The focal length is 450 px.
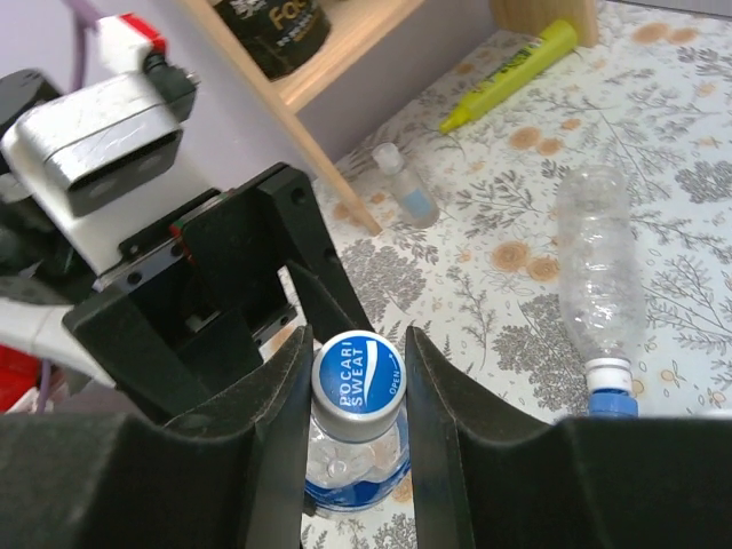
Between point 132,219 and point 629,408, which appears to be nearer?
point 132,219

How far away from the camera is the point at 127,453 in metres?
0.033

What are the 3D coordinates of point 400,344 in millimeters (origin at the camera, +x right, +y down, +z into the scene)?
(37, 71, 489)

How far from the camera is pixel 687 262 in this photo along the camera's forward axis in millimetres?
387

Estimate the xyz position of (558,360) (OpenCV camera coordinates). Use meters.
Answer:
(0.170, 0.072, 0.397)

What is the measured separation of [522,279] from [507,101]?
0.299 m

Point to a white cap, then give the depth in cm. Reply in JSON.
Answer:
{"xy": [610, 374], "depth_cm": 32.8}

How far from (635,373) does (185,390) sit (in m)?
0.344

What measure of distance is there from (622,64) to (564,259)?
329mm

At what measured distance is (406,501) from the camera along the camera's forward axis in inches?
1.99

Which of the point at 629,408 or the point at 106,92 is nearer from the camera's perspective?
the point at 106,92

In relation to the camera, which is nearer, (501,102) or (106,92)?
(106,92)

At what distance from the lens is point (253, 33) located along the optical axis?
0.454m

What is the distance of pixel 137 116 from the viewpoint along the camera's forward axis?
140 mm

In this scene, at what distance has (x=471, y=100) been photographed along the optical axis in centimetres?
62.0

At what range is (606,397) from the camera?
0.321 metres

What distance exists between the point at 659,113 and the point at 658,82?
5.3 centimetres

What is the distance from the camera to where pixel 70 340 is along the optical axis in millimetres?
426
